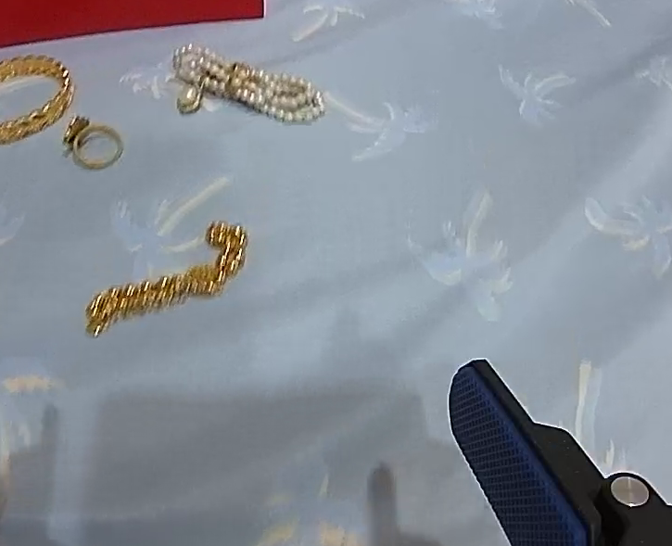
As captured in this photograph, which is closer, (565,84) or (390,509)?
(390,509)

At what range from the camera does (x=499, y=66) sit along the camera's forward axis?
0.26 metres

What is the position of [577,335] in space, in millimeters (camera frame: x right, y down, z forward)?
(82, 22, 181)

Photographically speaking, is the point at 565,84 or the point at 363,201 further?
the point at 565,84

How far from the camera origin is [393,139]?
0.748 ft

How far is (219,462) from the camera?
0.15 meters

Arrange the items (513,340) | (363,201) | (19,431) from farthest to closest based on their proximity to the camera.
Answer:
(363,201) → (513,340) → (19,431)

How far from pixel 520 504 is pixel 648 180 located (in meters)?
0.19

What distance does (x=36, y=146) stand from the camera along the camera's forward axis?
0.699 ft

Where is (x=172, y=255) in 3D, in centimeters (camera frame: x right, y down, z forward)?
(-5.5, -0.6, 18.8)

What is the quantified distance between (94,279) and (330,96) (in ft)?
0.42

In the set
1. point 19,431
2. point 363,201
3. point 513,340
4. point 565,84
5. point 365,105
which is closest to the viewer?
point 19,431

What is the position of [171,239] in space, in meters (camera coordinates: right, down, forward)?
(-0.056, -0.011, 0.192)

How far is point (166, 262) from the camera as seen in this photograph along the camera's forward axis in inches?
7.32

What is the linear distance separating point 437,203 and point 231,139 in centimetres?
8.5

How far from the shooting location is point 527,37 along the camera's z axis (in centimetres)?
28.3

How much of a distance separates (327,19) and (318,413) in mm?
207

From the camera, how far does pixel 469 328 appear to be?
180 mm

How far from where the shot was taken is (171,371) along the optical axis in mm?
164

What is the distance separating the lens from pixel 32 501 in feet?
0.44

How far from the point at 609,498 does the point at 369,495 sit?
8.4 cm

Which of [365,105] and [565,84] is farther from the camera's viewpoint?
[565,84]

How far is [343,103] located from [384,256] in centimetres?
8.1
